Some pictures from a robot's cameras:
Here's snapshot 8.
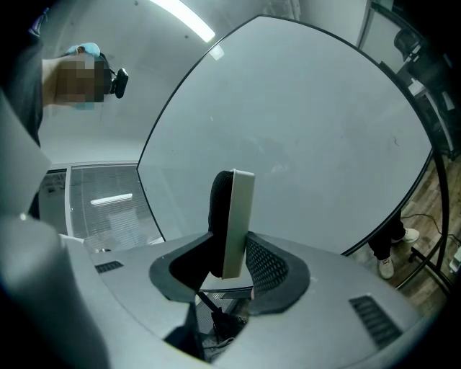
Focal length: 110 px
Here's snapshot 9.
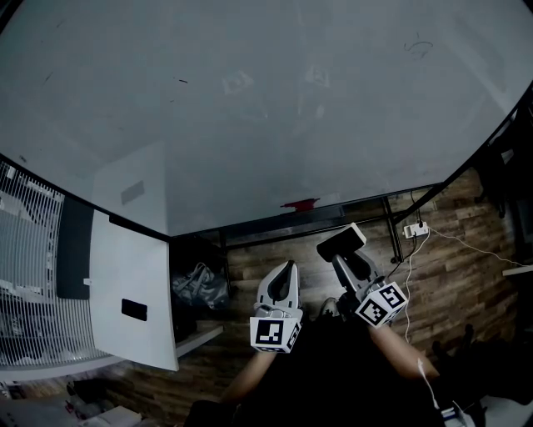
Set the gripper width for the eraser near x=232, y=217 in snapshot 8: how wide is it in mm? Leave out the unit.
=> 36
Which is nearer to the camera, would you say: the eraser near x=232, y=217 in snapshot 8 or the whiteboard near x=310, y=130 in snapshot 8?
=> eraser
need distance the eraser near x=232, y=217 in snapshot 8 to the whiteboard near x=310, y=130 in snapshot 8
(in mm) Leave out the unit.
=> 242
